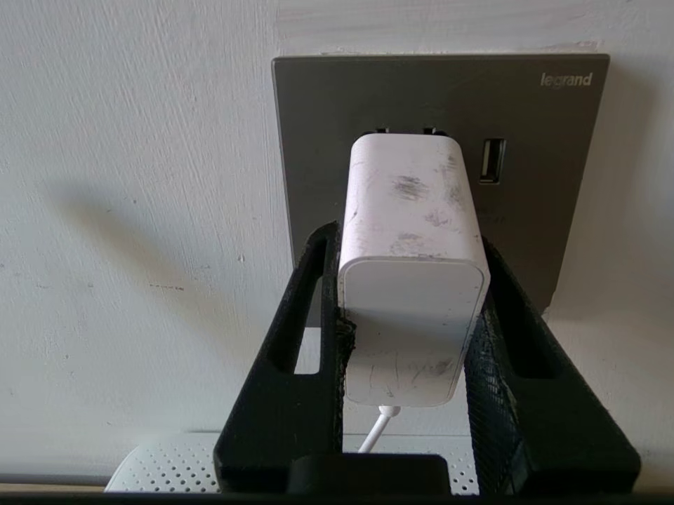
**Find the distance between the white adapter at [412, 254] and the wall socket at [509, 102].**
5.7 centimeters.

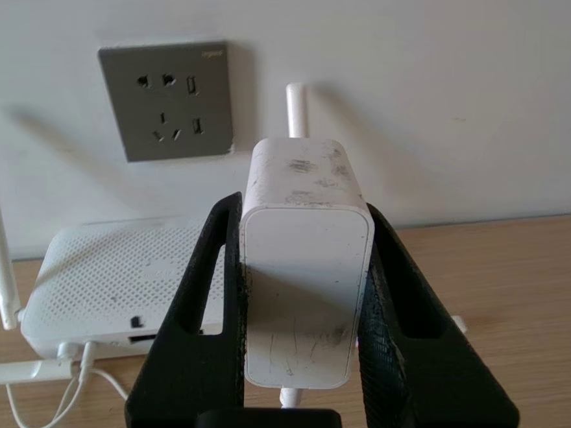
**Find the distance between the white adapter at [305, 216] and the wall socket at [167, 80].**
23.8 centimeters.

